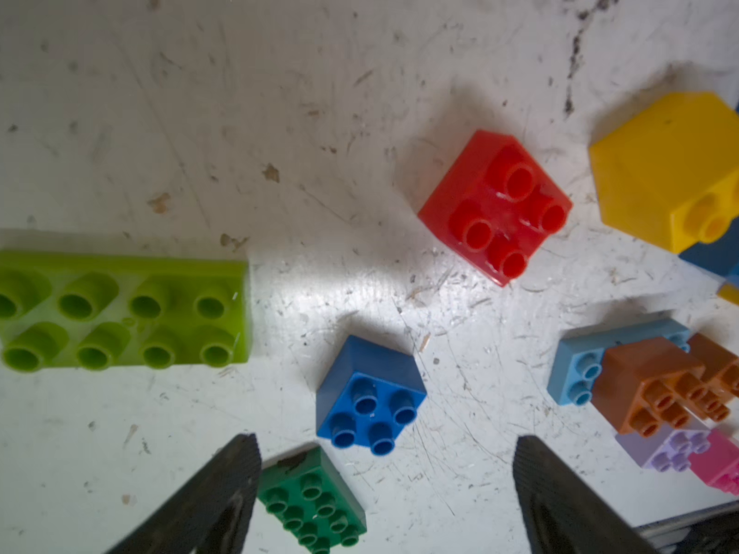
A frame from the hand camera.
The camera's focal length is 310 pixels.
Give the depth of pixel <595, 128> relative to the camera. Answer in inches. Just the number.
3.9
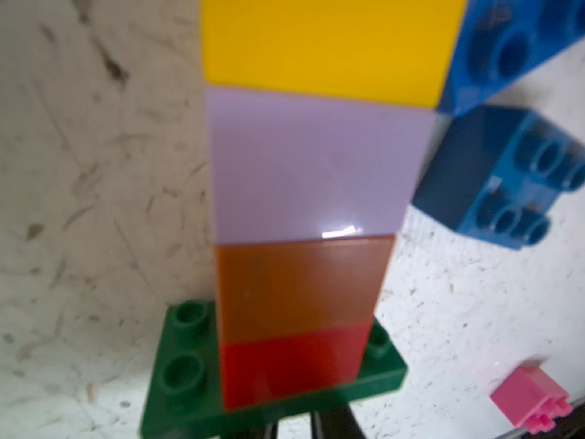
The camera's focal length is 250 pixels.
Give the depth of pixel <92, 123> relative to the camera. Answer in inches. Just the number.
2.0
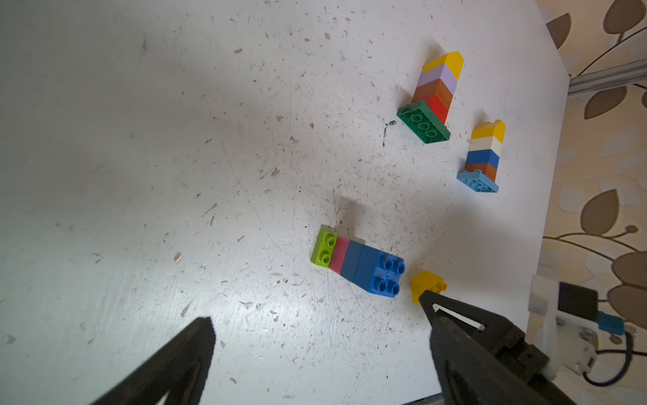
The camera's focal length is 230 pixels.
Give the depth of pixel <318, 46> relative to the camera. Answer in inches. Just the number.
8.2
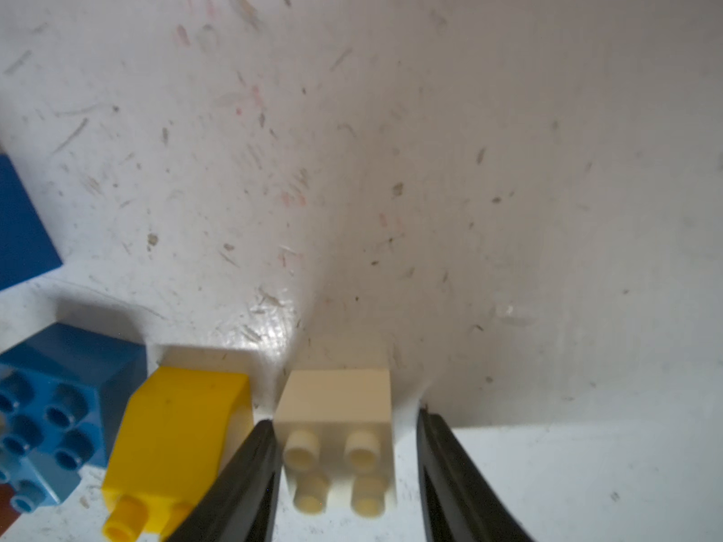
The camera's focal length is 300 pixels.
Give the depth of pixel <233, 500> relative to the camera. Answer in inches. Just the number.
2.6
